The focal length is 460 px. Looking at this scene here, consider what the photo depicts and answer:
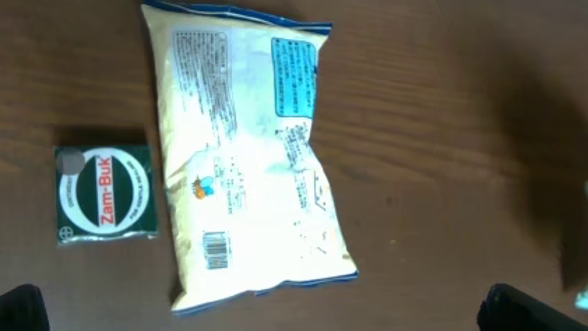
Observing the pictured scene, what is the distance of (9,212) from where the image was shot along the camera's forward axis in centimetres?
28.2

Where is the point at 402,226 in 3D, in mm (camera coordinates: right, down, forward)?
(94, 53, 407)

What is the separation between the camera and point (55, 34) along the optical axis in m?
0.31

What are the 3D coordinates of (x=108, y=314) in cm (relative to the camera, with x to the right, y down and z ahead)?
(-12.5, 10.1, 29.9)

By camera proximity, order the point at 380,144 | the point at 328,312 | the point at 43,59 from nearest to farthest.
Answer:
the point at 43,59, the point at 328,312, the point at 380,144

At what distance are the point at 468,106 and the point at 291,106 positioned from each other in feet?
0.78

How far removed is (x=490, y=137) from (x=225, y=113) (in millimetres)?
293

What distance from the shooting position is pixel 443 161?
43.6 centimetres

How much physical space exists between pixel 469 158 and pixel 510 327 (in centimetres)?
38.3

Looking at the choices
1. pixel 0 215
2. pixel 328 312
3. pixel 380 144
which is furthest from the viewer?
pixel 380 144

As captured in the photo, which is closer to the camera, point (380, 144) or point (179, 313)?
point (179, 313)

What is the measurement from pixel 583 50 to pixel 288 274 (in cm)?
45.7

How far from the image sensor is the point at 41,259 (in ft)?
0.94

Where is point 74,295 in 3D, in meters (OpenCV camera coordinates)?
(-0.146, 0.086, 0.292)

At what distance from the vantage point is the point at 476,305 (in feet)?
1.41

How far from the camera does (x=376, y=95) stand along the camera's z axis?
415 mm

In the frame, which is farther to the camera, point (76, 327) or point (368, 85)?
point (368, 85)

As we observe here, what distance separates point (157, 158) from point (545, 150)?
0.40 meters

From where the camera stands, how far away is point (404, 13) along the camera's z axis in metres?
0.44

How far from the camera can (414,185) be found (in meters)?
0.42

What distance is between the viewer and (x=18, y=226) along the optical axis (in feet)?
0.93

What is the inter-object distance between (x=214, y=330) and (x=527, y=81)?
1.336ft

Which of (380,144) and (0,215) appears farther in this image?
(380,144)
